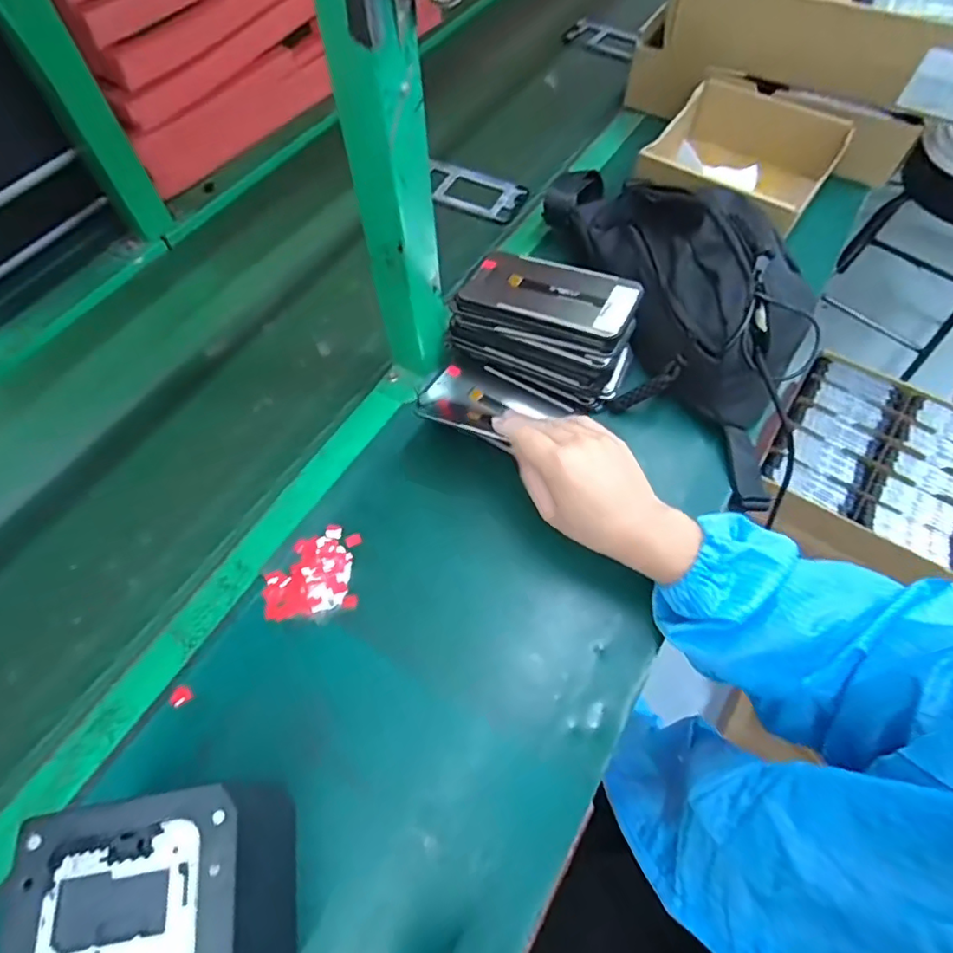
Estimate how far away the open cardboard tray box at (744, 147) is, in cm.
66.4
